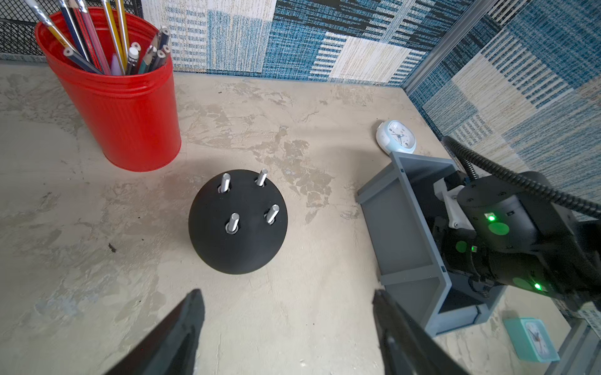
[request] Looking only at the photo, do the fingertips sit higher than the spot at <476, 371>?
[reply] yes
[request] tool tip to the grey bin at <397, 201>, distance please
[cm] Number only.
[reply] 29.8
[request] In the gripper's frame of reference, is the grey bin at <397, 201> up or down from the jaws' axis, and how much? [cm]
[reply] down: 9.0
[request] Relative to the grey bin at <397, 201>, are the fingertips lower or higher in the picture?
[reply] lower
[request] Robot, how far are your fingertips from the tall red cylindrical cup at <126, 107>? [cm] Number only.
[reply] 24.5
